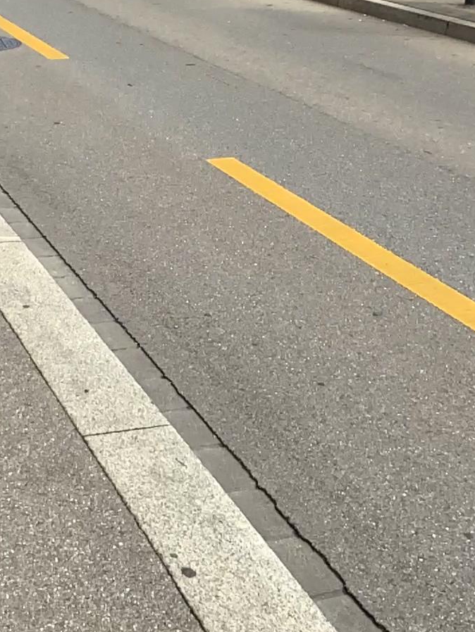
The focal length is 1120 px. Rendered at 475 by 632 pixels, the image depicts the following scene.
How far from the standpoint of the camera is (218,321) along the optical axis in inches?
150

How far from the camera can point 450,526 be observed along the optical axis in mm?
2733

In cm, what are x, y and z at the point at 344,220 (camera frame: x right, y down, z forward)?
(45, -41, 481)

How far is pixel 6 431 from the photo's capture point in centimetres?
280

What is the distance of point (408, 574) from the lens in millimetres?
2556

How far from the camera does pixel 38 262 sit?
4055 millimetres

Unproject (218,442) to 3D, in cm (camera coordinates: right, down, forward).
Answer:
(-5, 34, 306)

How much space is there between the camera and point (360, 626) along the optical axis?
2.38 m

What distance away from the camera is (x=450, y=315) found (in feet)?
12.8

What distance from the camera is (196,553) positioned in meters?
2.41

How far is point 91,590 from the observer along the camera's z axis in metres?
2.25

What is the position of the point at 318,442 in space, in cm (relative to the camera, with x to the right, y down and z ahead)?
(22, 34, 308)
